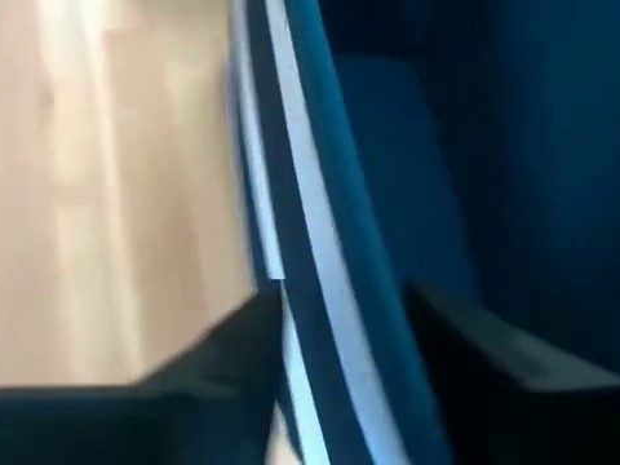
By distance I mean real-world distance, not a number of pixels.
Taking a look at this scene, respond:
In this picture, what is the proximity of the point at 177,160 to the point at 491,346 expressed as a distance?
320 millimetres

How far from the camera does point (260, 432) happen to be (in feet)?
0.273

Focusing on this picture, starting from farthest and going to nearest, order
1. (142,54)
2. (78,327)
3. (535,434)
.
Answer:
(142,54)
(78,327)
(535,434)

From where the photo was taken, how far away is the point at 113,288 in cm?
29.3

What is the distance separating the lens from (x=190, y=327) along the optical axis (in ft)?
1.000

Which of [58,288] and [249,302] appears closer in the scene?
[249,302]

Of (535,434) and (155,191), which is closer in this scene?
(535,434)

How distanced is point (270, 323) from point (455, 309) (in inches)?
1.55

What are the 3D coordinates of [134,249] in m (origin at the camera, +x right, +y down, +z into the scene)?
(-0.131, 0.013, 0.308)

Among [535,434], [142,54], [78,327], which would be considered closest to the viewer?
[535,434]

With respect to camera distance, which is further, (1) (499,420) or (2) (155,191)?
(2) (155,191)

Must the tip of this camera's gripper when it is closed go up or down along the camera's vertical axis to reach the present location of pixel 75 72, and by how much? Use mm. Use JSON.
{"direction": "up", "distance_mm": 150}

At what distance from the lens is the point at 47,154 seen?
306 mm

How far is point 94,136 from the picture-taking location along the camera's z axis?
0.325m

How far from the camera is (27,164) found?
0.977 ft

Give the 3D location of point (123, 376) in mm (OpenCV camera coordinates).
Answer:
(-126, 97, 276)

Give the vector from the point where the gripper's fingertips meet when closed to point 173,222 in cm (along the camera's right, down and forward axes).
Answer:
(-11.6, -2.6, 21.8)

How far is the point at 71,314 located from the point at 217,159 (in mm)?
167

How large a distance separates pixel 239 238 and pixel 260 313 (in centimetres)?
26.8

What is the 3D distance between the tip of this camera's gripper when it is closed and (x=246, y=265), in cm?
23.8

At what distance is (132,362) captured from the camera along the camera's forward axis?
282 mm

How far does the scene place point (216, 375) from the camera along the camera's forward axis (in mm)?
60

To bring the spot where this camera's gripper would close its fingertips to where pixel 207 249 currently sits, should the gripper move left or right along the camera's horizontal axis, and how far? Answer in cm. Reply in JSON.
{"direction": "left", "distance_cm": 9.0}

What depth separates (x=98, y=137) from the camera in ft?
1.070

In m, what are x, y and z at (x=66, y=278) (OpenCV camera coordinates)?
(-0.168, 0.032, 0.283)

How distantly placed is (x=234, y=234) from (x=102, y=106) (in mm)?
150
